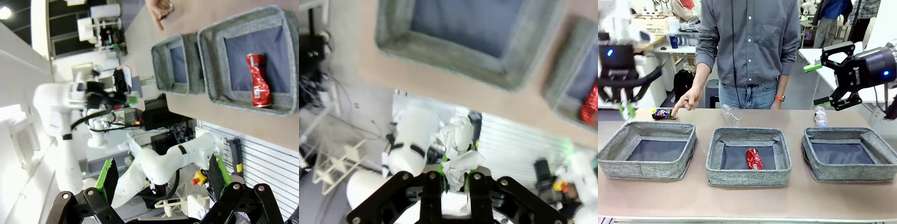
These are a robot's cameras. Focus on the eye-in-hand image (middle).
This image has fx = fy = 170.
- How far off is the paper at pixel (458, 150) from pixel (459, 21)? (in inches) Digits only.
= 10.8
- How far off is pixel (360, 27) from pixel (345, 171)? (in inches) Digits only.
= 83.7
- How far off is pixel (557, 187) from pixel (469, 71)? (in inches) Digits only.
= 35.7
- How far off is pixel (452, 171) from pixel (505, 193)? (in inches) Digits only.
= 1.6
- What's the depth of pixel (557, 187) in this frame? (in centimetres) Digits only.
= 78.2
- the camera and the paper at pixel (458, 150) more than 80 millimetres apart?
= yes
